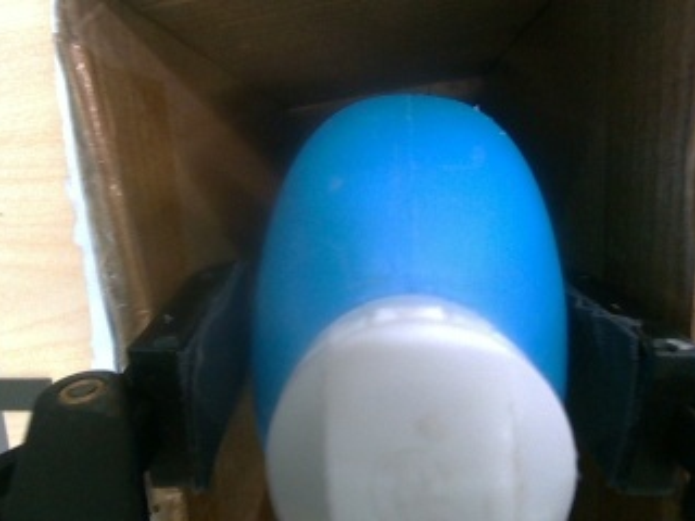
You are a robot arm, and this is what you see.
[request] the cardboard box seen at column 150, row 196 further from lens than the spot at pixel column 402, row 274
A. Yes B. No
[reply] A
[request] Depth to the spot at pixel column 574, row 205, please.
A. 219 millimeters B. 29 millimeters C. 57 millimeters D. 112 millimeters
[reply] D
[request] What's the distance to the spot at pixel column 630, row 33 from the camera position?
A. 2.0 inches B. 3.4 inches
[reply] B
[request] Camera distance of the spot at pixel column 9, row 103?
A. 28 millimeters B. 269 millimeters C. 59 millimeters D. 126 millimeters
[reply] B
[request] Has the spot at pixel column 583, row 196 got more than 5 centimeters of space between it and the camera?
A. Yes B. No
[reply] A
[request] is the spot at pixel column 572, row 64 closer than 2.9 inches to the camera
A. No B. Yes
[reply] A
